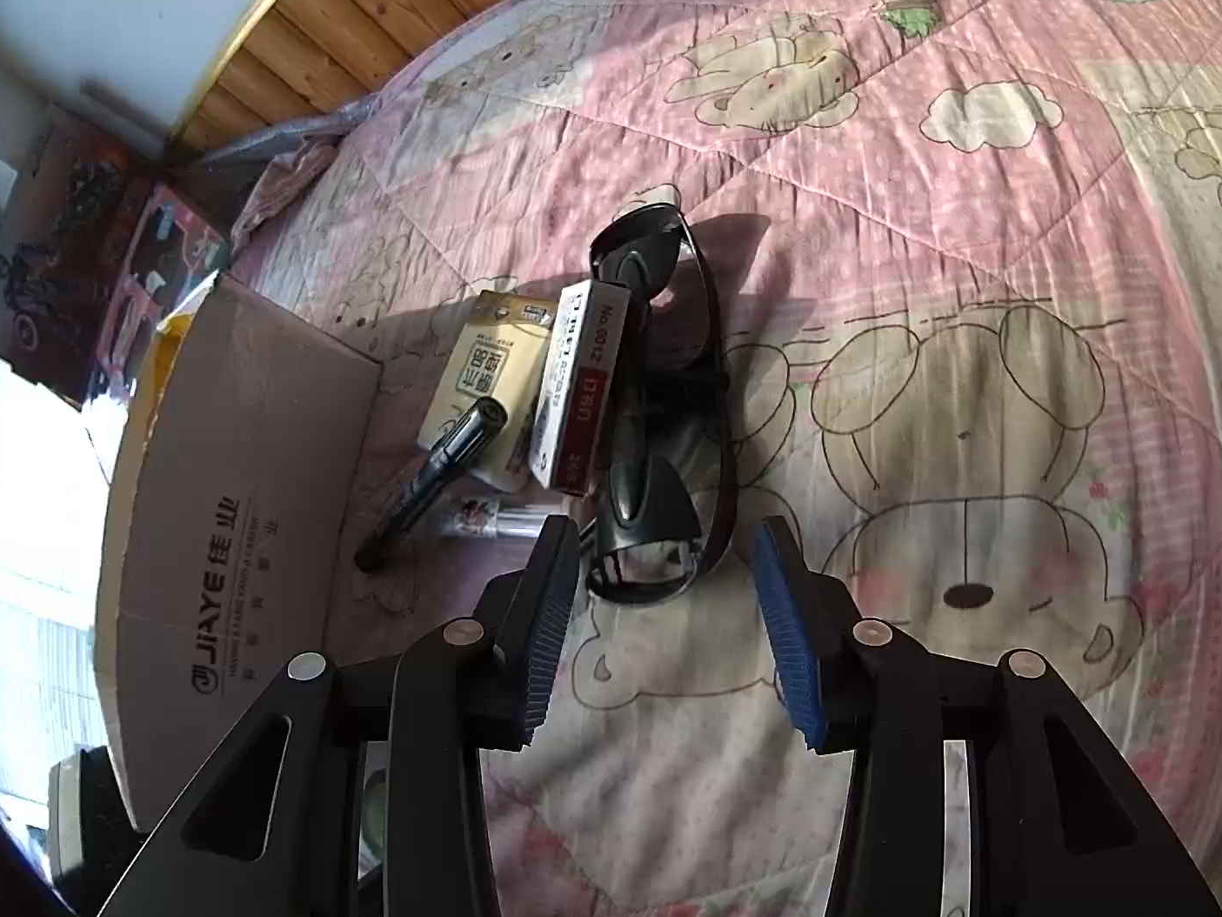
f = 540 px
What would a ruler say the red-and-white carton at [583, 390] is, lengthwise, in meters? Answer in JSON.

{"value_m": 0.07}

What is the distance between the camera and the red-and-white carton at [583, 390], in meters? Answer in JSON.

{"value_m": 0.17}

